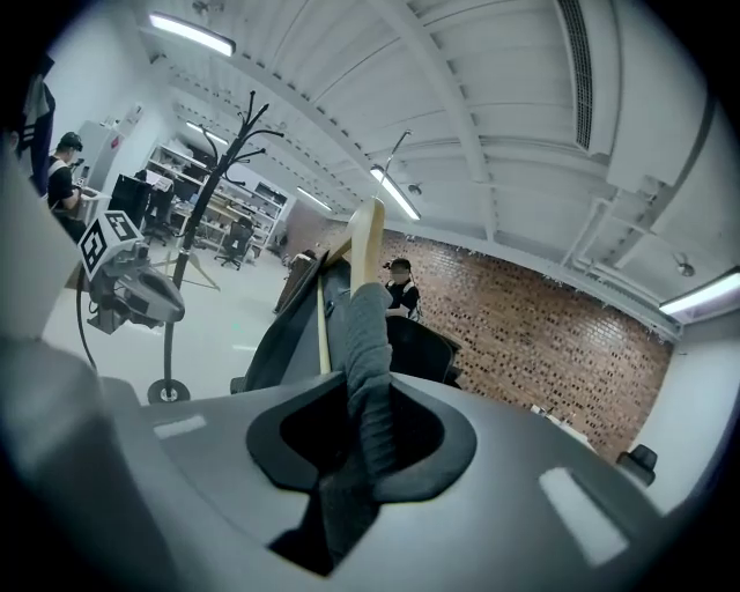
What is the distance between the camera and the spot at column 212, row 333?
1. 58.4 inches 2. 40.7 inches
1
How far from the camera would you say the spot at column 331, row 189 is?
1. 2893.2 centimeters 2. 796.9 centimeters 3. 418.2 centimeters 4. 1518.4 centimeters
3
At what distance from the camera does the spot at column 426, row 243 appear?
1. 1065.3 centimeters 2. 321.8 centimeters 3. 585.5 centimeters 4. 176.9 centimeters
2
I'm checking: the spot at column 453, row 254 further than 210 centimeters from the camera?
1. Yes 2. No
1
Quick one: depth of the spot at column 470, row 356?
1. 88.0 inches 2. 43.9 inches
1
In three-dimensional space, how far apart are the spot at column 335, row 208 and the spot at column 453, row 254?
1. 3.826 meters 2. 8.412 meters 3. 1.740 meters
1
